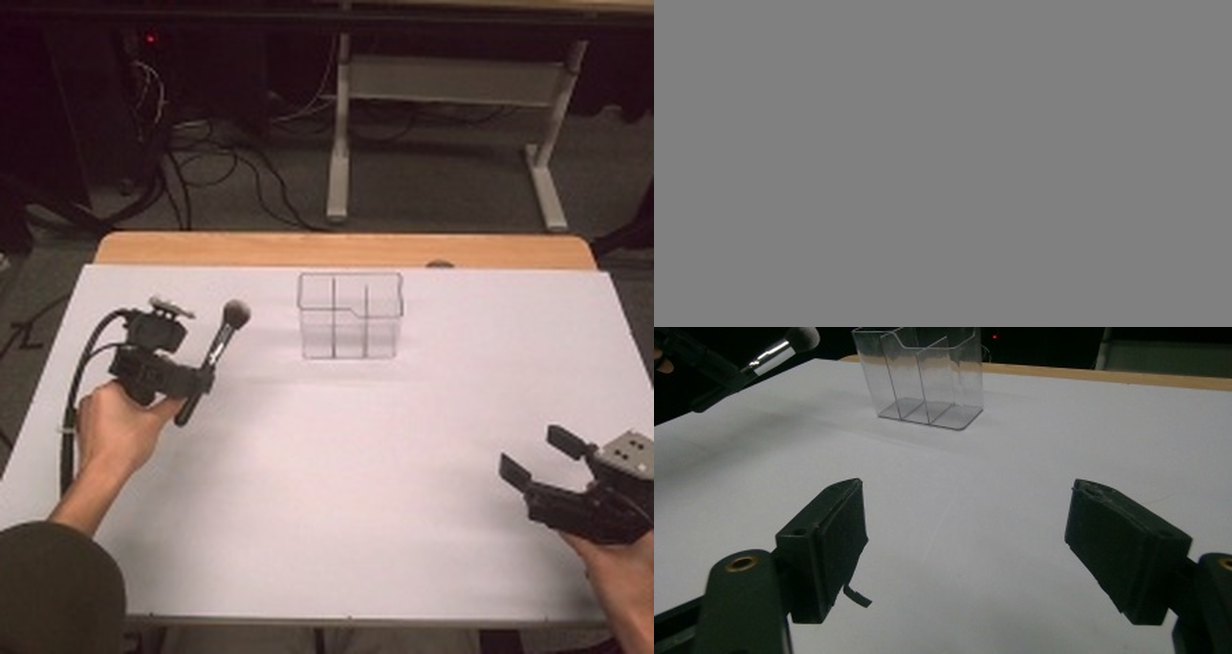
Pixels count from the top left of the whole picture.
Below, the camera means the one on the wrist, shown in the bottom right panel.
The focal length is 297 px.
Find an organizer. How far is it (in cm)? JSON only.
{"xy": [927, 377], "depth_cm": 29.9}
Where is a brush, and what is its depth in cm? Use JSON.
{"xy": [780, 350], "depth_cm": 33.8}
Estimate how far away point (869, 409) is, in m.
0.403
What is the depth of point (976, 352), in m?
0.300
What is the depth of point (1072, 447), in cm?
27.5
